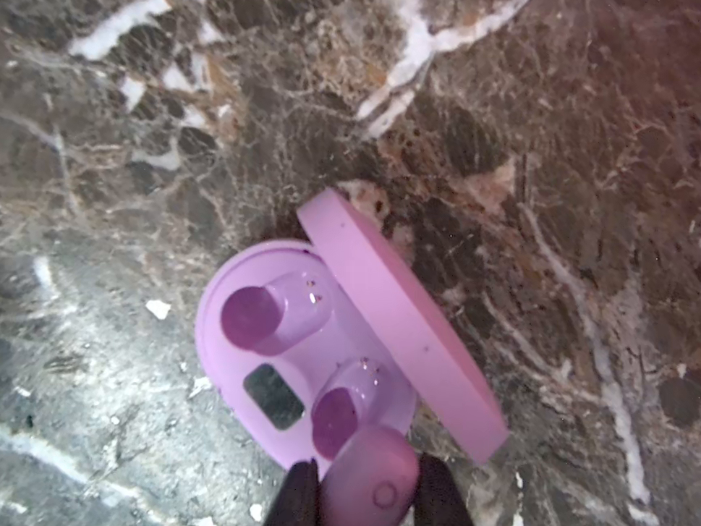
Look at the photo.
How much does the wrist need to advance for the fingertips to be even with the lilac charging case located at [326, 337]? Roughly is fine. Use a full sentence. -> The remaining forward travel before the fingers are even with the lilac charging case located at [326, 337] is 3 cm.
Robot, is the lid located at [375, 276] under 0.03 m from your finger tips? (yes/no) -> no
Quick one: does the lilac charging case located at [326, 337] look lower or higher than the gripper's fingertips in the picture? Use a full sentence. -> In the picture, the lilac charging case located at [326, 337] appears higher than the gripper's fingertips.
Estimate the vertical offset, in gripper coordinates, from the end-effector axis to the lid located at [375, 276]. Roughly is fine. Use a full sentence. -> For the arm to point straight at the lid located at [375, 276], its up/down shift in gripper coordinates is 4 cm up.
